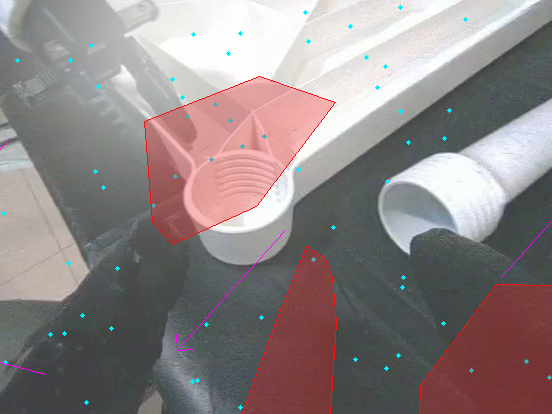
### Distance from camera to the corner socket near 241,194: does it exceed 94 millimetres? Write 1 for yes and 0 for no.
1

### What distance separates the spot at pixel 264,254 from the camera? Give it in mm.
about 200 millimetres

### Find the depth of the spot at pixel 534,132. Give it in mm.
about 205 millimetres

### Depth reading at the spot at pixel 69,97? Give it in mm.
about 338 millimetres

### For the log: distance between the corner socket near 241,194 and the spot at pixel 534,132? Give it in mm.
about 184 millimetres

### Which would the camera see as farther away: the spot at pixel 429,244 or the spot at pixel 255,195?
the spot at pixel 255,195

